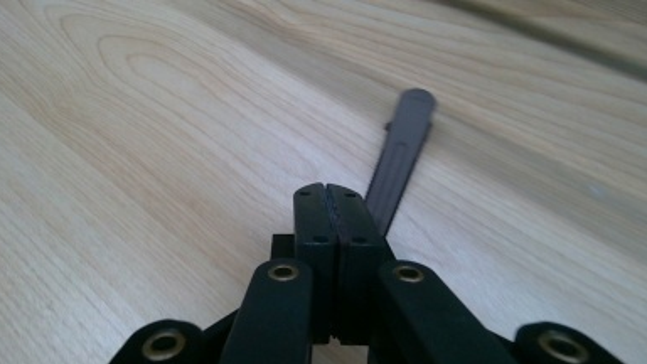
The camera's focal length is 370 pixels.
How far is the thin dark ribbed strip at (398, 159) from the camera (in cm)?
12.0
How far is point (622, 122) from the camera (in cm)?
12.4
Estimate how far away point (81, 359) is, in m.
0.100
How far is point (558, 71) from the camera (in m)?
0.137
